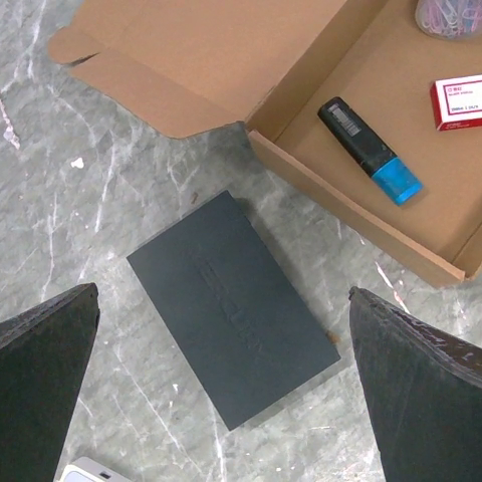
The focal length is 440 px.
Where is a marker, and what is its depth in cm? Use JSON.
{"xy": [370, 151], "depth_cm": 34.9}
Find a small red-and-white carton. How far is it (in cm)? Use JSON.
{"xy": [479, 100], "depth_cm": 34.5}
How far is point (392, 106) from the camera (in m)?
0.369
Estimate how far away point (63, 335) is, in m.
0.121
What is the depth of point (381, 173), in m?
0.346
